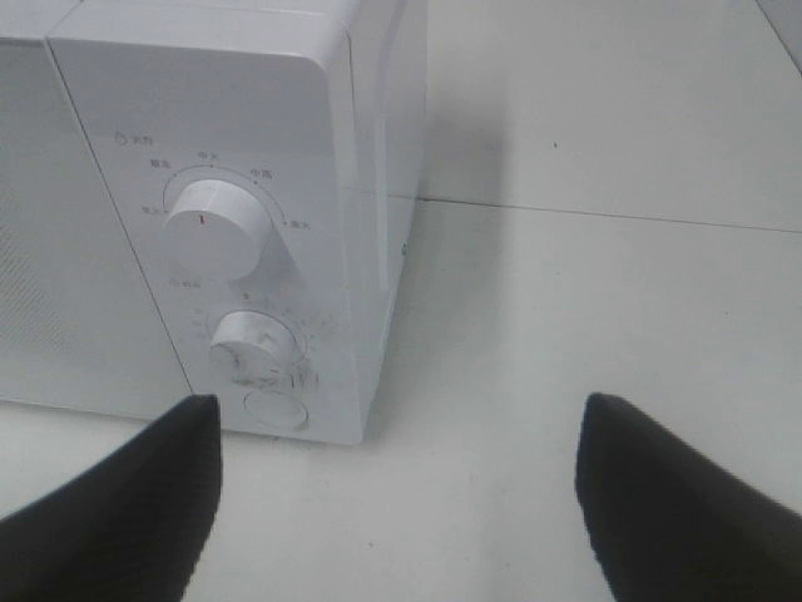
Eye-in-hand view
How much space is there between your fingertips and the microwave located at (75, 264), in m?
Approximately 0.224 m.
